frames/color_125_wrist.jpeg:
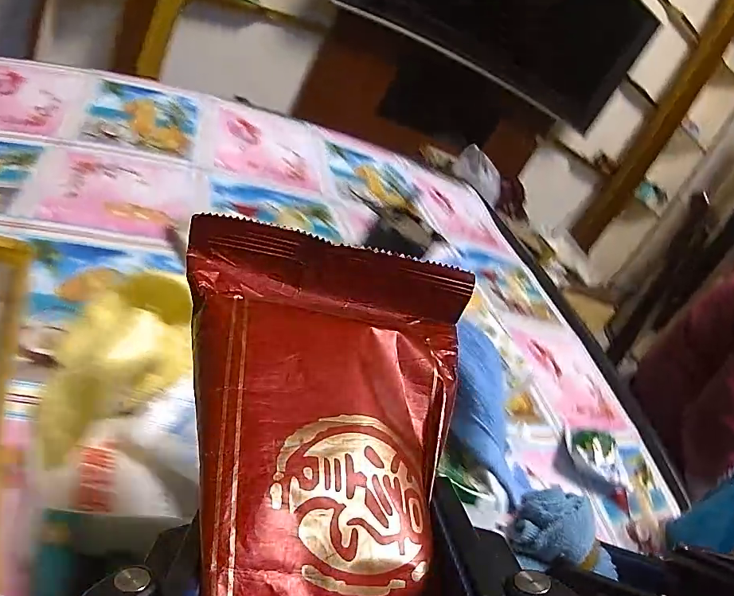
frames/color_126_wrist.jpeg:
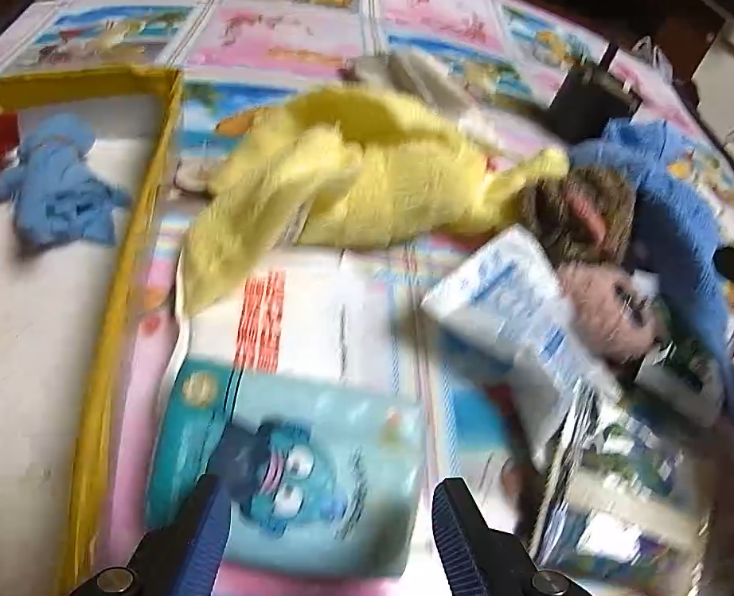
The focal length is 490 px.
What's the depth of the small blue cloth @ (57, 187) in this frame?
About 17 cm
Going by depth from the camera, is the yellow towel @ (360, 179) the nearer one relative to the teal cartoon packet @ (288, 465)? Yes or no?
No
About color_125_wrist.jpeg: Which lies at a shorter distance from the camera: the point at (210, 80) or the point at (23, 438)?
The point at (23, 438)
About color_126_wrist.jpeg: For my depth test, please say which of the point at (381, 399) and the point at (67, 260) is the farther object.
The point at (67, 260)
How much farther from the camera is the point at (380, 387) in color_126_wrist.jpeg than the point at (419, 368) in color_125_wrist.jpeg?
5 cm
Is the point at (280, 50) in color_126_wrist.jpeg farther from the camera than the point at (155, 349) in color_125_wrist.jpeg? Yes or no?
Yes
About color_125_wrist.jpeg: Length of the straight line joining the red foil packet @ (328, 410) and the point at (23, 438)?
About 17 cm
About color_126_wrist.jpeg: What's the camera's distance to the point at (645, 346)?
About 20 cm
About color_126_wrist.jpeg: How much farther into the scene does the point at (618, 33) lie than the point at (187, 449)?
About 134 cm
